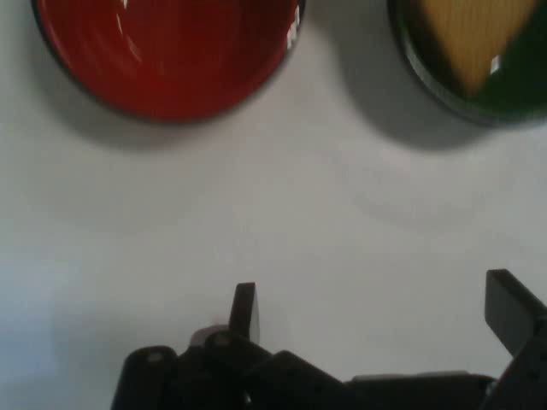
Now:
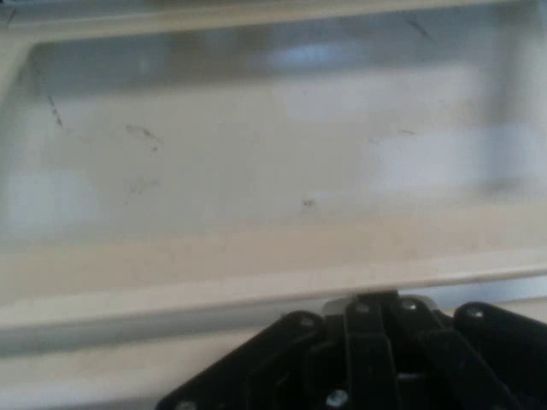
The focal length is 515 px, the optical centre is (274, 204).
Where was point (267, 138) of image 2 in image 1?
out of view
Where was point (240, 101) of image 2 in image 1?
out of view
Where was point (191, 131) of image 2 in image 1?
out of view
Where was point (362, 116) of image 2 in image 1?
out of view
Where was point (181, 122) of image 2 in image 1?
out of view
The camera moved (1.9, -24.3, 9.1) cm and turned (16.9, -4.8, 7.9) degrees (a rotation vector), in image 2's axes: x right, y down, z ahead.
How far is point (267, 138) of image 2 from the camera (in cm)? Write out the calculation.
In image 1: out of view, so can't triangulate
Estimated depth ≈ 36.1 cm
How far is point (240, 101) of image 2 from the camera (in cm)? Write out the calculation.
In image 1: out of view, so can't triangulate
Estimated depth ≈ 36.8 cm
